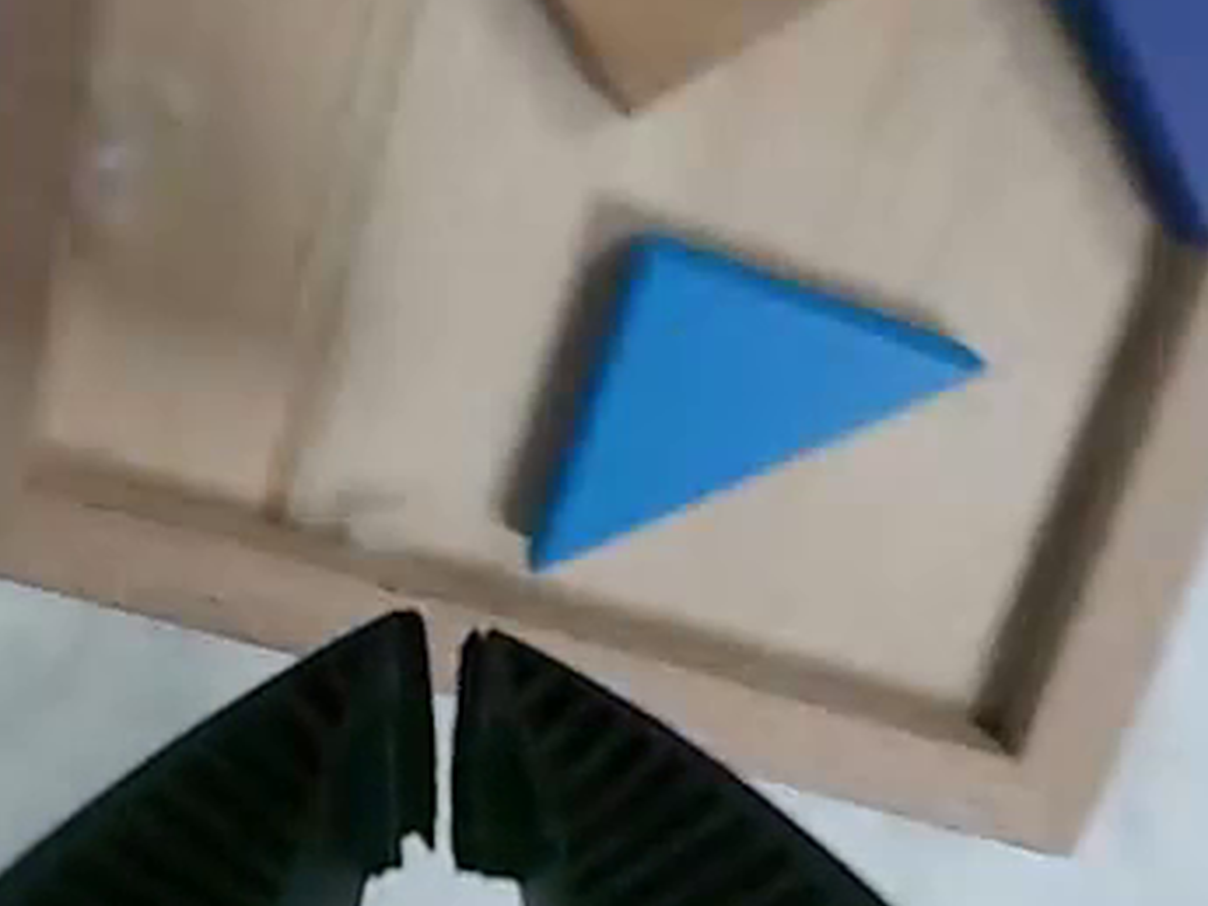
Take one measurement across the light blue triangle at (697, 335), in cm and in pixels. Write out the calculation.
Physical size ≈ 2.9 cm
Opposite edges: (650, 229), (761, 475)
Size in pixels = √((761 - 650)² + (475 - 229)²) = 270 px
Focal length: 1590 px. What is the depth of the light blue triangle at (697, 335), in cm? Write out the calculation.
Depth = focal length × physical size / size in pixels = 1590 × 2.9 / 270 = 17.1 cm
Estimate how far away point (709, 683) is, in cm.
17.6
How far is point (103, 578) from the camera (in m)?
0.173
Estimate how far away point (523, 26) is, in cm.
15.7
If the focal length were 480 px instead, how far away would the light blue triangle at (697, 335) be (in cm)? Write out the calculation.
Depth = focal length × physical size / size in pixels = 480 × 2.9 / 270 = 5.2 cm
